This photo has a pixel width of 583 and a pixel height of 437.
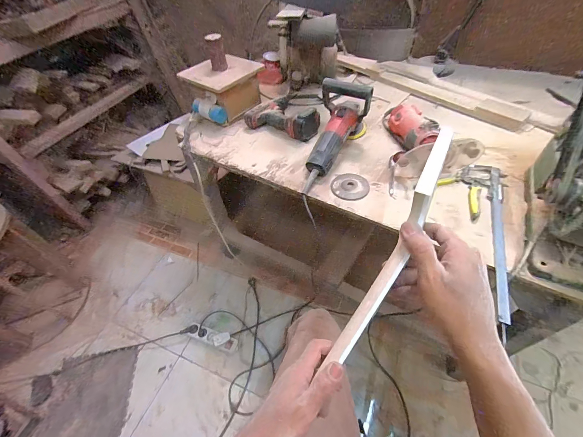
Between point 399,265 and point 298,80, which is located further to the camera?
point 298,80

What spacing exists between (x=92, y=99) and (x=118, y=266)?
91.1 centimetres

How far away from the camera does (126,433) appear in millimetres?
954

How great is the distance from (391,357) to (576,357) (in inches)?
25.44

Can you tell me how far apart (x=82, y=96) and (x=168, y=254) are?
940mm

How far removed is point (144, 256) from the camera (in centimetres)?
143.3

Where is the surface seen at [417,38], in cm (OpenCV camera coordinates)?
(47.3, -67.4, 102.2)

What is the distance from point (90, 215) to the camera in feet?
5.12

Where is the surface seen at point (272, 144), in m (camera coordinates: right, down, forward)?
(-0.056, -0.217, 0.797)

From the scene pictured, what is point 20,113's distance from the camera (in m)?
1.16

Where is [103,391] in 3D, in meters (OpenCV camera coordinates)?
(-0.712, 0.655, 1.035)

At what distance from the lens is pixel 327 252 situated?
1.09 meters

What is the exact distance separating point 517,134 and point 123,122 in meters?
1.93

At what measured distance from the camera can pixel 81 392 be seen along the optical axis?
1.04 meters

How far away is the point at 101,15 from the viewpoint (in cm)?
136.0

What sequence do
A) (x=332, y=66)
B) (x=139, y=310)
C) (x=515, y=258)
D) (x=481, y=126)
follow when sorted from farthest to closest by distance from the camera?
(x=139, y=310)
(x=332, y=66)
(x=481, y=126)
(x=515, y=258)

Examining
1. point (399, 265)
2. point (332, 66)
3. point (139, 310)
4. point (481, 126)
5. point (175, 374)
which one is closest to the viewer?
point (399, 265)

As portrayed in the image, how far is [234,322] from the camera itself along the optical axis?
1.13 m

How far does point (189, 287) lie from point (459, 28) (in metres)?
1.48

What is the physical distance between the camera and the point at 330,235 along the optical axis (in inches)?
42.93

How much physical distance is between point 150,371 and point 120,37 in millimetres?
1662

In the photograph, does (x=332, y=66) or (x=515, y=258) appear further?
(x=332, y=66)

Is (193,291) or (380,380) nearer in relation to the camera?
(380,380)
